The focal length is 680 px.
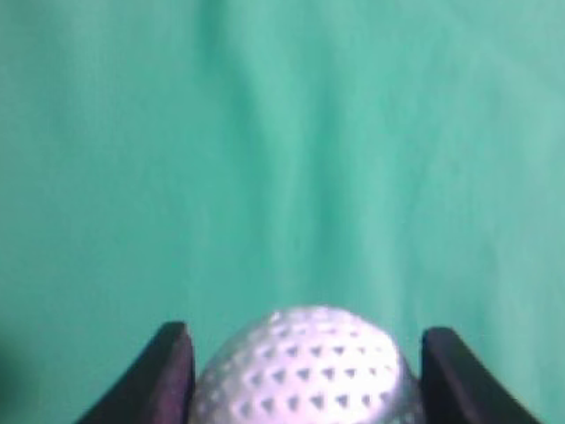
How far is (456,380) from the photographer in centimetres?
9.7

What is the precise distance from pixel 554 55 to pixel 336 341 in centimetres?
20.2

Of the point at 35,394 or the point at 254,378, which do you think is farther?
the point at 35,394

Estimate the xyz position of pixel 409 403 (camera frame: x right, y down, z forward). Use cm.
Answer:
(1.9, 2.9, 10.4)

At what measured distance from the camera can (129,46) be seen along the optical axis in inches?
10.71

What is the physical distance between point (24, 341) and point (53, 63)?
10.8 cm

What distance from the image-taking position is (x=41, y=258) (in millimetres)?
269

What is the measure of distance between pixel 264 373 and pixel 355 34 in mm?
193

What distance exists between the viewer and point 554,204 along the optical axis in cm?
26.0

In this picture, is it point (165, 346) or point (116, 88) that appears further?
point (116, 88)

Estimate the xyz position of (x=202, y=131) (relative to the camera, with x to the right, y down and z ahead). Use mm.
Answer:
(-31, -32, 270)

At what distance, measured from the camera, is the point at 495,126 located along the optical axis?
0.864 feet

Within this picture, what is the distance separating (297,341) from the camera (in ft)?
0.348

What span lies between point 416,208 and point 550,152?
0.056 meters

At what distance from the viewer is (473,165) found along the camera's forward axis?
0.263 meters

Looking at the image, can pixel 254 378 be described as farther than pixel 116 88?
No

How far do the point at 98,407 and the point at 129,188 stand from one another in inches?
7.42

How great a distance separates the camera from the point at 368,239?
10.40 inches

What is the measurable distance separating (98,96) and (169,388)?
0.199 metres

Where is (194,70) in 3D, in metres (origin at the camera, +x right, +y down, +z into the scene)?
(-0.035, -0.056, 0.271)

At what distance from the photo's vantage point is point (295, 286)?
0.265m
